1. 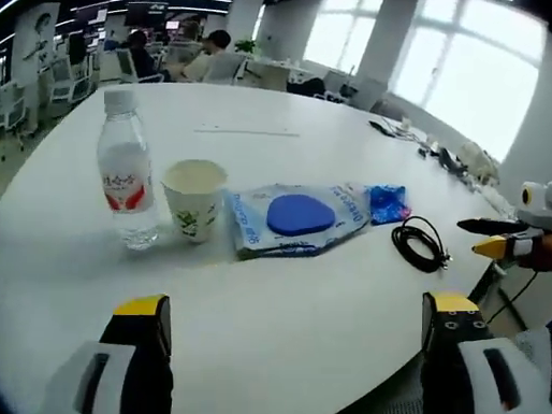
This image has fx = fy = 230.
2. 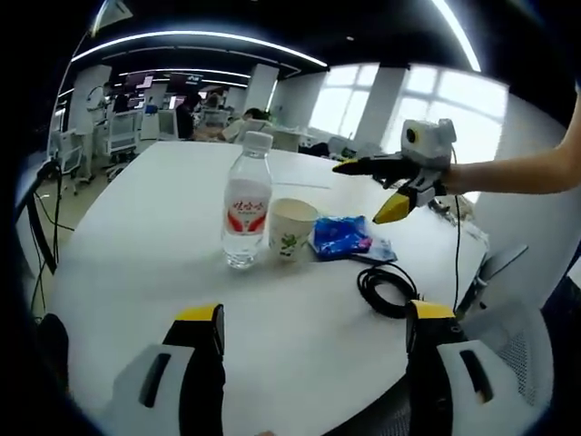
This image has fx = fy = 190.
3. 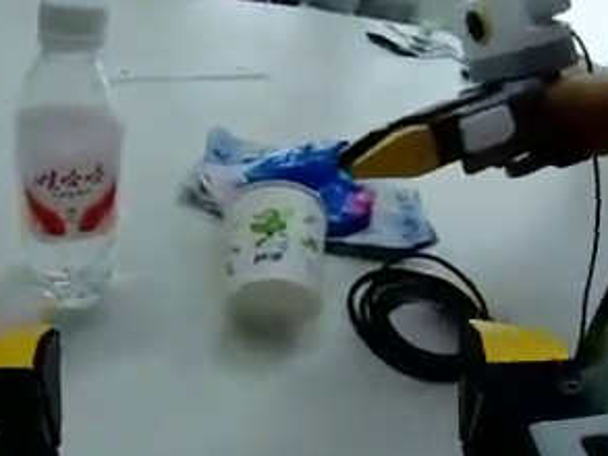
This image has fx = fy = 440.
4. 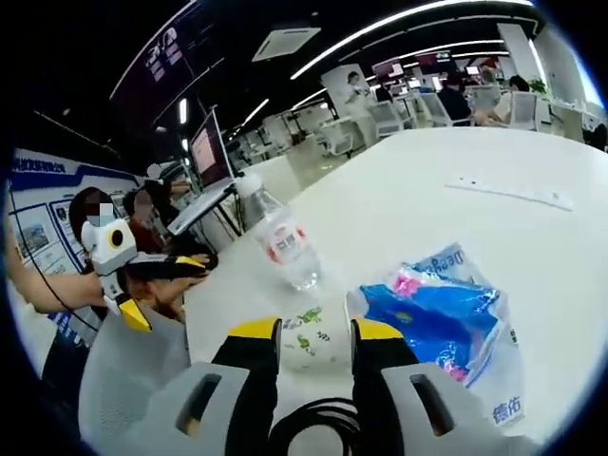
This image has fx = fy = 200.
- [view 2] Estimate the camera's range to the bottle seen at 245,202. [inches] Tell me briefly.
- About 7.9 inches from the camera.
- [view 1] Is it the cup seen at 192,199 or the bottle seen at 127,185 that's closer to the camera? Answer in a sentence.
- The bottle sits closer.
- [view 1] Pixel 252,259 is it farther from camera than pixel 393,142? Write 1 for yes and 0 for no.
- 0
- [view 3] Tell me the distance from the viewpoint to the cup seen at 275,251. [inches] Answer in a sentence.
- I'd estimate 10.1 inches.
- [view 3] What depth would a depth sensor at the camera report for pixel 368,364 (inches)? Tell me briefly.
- About 11.0 inches from the camera.
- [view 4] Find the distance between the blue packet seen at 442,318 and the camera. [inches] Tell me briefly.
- Close to 4.9 inches.
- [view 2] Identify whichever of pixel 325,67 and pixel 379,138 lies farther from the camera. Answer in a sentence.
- Pixel 325,67 is further away.
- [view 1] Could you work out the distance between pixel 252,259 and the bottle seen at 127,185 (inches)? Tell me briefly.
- About 6.5 inches, straight-line.
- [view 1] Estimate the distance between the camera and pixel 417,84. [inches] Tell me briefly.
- Close to 78.3 inches.
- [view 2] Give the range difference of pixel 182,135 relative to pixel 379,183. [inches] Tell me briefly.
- Around 22.1 inches, I think.
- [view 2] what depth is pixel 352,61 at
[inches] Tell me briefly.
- Maybe 117.8 inches.
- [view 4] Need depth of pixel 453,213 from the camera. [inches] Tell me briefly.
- Maybe 10.9 inches.
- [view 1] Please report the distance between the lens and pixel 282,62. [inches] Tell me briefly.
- Looks like 122.7 inches.
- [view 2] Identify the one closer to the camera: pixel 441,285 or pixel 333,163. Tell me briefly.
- Pixel 441,285, I think.
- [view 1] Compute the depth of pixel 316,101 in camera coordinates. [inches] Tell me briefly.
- Estimated at 44.2 inches.
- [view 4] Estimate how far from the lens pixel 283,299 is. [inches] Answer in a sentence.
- It's roughly 11.5 inches from the lens.
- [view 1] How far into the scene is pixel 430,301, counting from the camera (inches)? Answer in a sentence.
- The camera is 3.4 inches from pixel 430,301.
